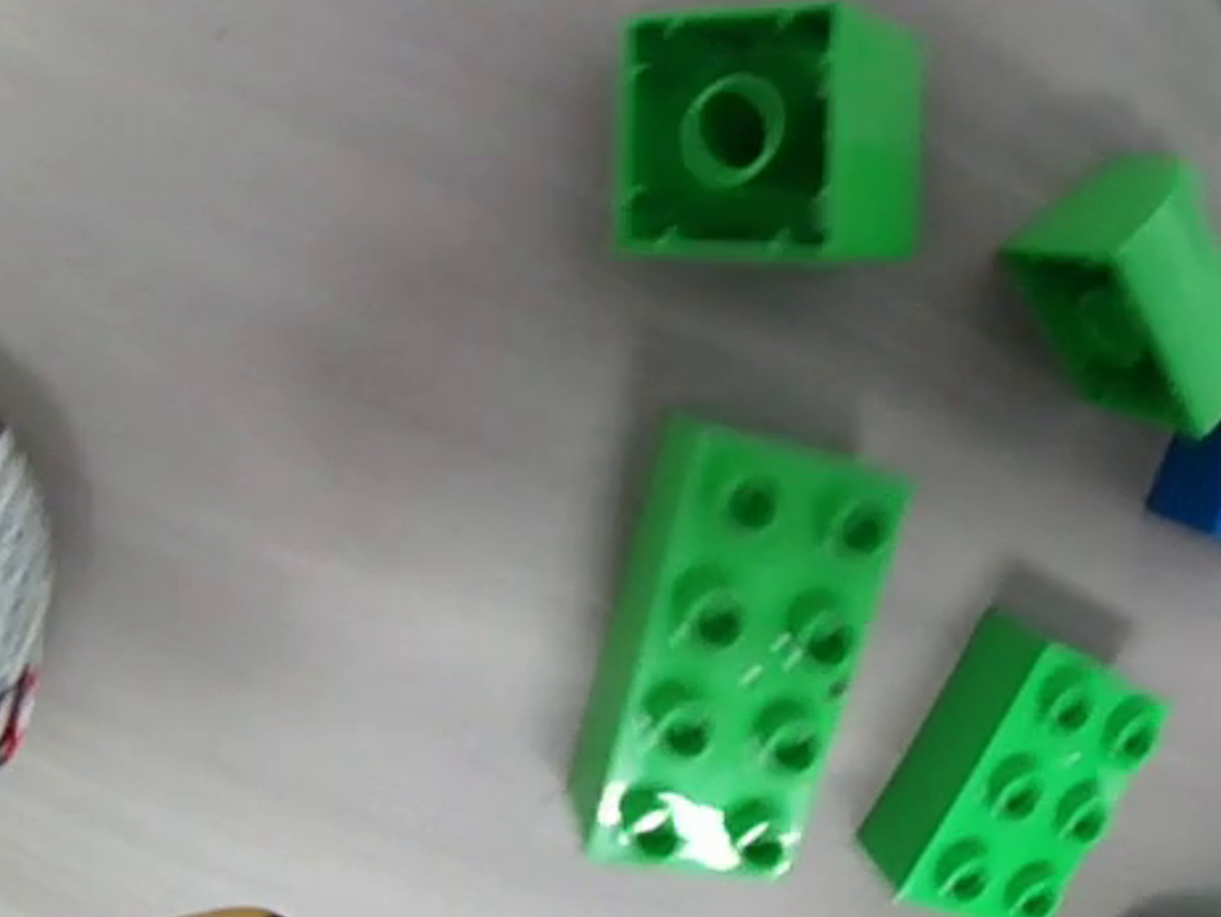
[request] A person faces the camera. To push the large green brick at (738, 648) toward the tipped green brick at (1127, 294), which way should they slide it, their right or left?
[reply] left
[request] Going to the upturned green square after the tipped green brick at (1127, 294), would the gripper head left or right?
[reply] left
[request] After the wrist spins the camera half a turn around its viewing axis, where would the smaller green brick at (1013, 770) be relative to the large green brick at (738, 648): left or right?
[reply] left
[request] Suppose the frame gets spun around a half turn. Would the smaller green brick at (1013, 770) then be to the left or right of the upturned green square?
[reply] left
